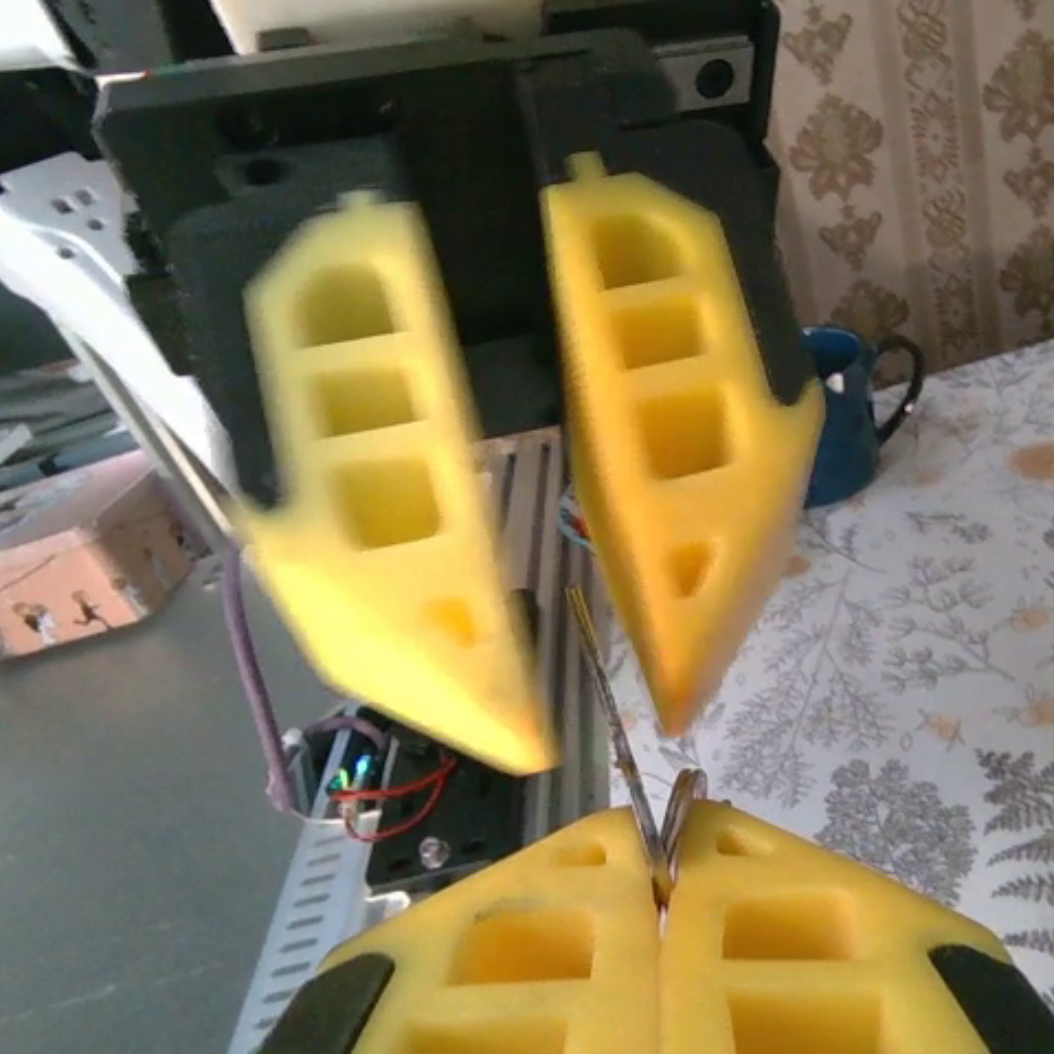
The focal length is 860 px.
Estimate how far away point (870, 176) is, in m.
0.63
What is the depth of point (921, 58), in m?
0.59
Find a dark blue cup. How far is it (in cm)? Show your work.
Location: (848, 449)
Edges: (864, 341), (864, 486)
Size in pixels = 486 - 341 = 145 px
True size ≈ 8.8 cm
Depth = focal length × true size / size in pixels = 860 × 8.8 / 145 = 52.2 cm
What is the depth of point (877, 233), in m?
0.65
